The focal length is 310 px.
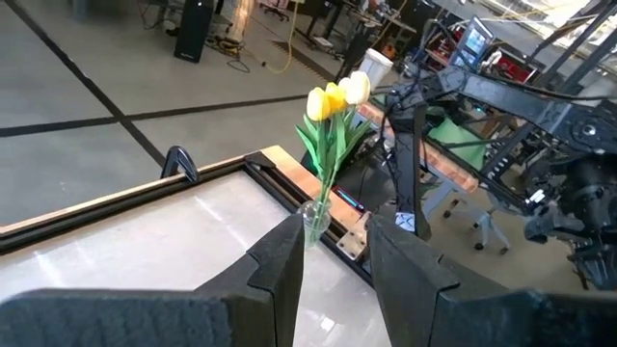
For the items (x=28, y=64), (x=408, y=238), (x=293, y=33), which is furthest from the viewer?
(x=293, y=33)

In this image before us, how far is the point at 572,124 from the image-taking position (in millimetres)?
411

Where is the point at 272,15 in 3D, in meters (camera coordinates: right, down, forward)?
(-0.731, -3.069, 5.950)

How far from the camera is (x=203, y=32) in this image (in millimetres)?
3133

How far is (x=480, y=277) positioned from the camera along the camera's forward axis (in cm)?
6.4

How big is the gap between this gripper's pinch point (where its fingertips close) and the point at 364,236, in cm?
63.8

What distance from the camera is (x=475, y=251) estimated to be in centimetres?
275.5

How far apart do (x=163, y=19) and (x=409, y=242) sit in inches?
170.05

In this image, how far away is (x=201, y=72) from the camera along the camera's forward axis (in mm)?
3164

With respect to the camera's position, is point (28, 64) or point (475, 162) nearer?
point (475, 162)

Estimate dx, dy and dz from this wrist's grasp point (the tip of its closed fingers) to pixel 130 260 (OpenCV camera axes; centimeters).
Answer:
(-27.6, 10.6, 34.9)

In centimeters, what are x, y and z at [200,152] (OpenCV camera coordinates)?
(-76.8, -16.3, 216.8)

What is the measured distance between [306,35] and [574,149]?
5.913 meters

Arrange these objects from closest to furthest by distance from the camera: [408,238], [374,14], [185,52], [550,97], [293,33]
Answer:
[408,238] → [550,97] → [185,52] → [374,14] → [293,33]

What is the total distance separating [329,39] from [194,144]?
426.3cm

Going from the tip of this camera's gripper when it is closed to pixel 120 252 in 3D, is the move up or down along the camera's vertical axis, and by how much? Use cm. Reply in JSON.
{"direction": "down", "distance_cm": 9.4}

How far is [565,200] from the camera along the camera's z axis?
43.1 cm

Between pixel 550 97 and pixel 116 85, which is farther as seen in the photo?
pixel 116 85

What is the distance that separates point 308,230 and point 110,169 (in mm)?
1583

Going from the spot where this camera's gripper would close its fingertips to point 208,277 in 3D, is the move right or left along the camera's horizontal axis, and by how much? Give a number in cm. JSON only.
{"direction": "left", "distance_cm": 17.2}

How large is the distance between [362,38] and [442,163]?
388.8 centimetres

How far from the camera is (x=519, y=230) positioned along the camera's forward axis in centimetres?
346.7

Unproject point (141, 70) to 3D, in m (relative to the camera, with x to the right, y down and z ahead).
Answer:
(-1.453, -0.905, 2.661)

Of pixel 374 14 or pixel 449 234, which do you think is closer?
pixel 449 234

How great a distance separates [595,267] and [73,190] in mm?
1876

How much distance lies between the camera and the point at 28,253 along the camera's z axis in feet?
1.331

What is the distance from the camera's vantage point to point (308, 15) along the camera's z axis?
5.857m
